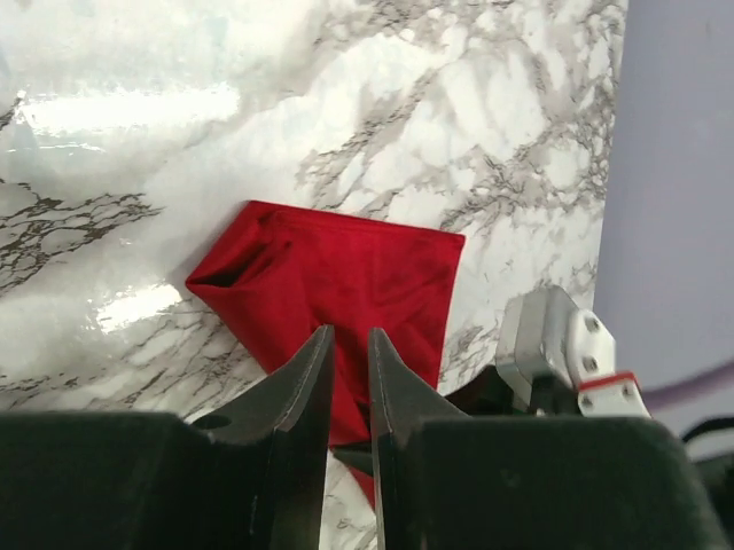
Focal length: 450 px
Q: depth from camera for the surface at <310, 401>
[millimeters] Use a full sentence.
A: The distance between the lens and the surface at <310, 401> is 88 mm.
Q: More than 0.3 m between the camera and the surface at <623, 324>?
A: Yep.
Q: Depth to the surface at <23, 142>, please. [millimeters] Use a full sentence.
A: The estimated depth of the surface at <23, 142> from the camera is 153 mm.
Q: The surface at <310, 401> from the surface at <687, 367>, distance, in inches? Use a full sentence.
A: The vector from the surface at <310, 401> to the surface at <687, 367> has a length of 26.8 in.
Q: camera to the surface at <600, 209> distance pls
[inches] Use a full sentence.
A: From the viewpoint of this photo, the surface at <600, 209> is 22.7 in away.
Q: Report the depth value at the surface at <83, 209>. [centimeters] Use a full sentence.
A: In this image, the depth of the surface at <83, 209> is roughly 16.9 cm.
